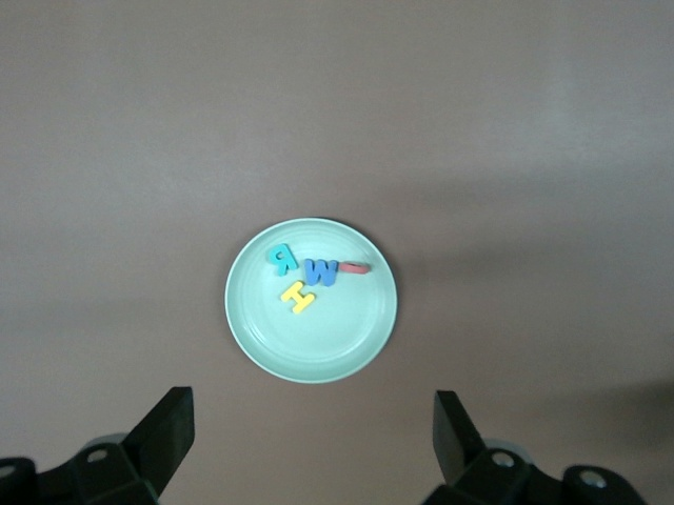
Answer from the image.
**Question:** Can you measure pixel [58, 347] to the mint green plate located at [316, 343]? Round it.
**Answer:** Estimated: 32 cm.

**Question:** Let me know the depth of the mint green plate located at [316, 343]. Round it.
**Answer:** Roughly 50 cm.

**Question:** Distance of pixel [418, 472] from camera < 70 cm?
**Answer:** Yes.

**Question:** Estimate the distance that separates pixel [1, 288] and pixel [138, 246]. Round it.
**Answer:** roughly 18 cm

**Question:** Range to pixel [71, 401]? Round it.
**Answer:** Roughly 52 cm from the viewpoint.

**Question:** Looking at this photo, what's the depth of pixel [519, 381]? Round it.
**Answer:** Roughly 52 cm.

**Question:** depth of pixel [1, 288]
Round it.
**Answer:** Roughly 49 cm.

